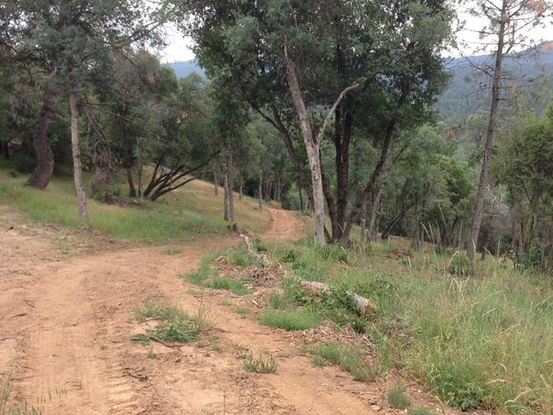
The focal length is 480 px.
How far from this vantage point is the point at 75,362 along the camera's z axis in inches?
192

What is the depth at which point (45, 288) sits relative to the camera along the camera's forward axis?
8.38m

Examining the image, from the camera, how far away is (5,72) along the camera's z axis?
2485cm

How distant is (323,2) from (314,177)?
5.51 m

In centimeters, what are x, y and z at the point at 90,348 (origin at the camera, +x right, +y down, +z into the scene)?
(-197, 150, 528)

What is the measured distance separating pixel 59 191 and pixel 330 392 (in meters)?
27.5

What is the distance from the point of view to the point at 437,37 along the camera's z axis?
1350 centimetres

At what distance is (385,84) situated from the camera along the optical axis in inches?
627

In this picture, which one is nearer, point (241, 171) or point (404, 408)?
point (404, 408)

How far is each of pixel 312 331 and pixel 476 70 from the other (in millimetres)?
14019

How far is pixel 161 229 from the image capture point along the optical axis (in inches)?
760

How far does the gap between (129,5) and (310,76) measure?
22.1 ft

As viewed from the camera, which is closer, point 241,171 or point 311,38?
point 311,38

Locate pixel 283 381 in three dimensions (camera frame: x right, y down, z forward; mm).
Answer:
(68, 1610, 4461)

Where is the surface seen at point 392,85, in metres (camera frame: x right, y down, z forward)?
(3.90, -4.09, 15.94)

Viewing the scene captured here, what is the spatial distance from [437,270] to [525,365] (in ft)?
8.51

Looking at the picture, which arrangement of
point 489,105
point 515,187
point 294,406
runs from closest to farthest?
1. point 294,406
2. point 489,105
3. point 515,187

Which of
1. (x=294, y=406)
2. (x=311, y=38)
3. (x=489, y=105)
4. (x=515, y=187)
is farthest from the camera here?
(x=515, y=187)

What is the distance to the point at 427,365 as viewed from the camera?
14.9 ft

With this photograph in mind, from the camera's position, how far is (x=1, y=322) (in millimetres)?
6197

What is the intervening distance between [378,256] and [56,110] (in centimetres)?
2384

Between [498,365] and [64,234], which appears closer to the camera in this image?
[498,365]

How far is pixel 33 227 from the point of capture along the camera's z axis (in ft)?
49.7
